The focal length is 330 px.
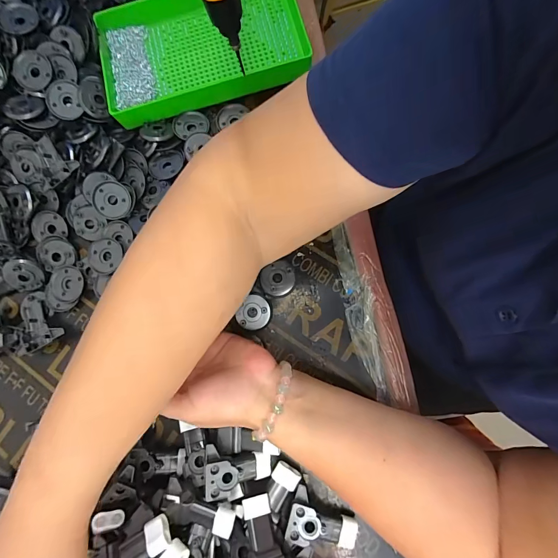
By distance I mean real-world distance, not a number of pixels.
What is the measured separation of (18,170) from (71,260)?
124mm

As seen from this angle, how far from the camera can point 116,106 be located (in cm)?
40.0

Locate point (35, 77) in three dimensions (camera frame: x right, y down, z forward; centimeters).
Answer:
(-28.4, -23.5, 38.3)

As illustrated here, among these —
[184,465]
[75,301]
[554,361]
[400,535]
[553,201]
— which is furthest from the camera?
[75,301]

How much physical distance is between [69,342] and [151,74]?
34.4 centimetres

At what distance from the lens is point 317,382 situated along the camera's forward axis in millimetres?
296

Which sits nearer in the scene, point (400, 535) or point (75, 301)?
point (400, 535)

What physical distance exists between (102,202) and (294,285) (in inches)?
9.58

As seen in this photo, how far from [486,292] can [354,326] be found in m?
0.147

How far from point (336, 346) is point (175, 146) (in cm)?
30.2

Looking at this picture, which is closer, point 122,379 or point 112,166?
point 122,379

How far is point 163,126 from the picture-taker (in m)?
0.394

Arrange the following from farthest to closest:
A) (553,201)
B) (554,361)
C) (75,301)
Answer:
(75,301), (554,361), (553,201)

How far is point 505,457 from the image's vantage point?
29.6cm

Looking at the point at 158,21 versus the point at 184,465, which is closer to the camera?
the point at 184,465

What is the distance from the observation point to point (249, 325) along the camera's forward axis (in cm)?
36.1

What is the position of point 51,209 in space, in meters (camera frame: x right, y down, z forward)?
(-0.273, -0.083, 0.395)

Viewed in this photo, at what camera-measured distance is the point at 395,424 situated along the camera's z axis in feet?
0.953

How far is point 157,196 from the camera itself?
0.389m

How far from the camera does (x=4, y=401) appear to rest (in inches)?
14.68

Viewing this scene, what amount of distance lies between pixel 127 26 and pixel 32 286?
1.150 feet

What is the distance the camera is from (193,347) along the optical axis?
0.230m

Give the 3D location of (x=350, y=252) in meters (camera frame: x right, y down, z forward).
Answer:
(0.080, -0.029, 0.369)
